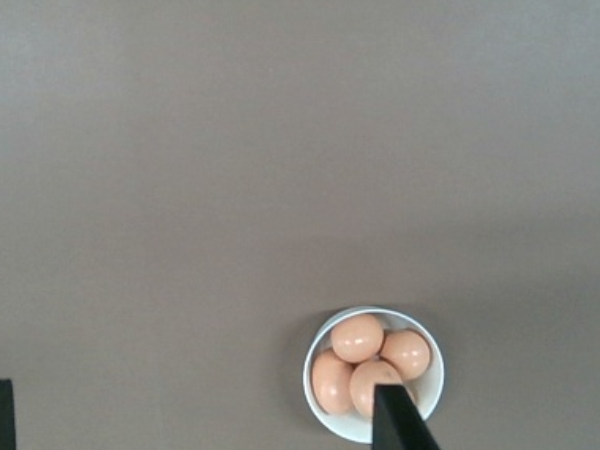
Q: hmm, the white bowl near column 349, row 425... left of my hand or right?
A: right
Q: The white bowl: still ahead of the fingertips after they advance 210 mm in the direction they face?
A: yes
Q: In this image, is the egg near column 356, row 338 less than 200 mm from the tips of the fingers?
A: no
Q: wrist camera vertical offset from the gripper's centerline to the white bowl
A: 193 mm down
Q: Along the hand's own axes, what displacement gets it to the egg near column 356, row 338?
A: 110 mm right, then 114 mm down, then 328 mm forward
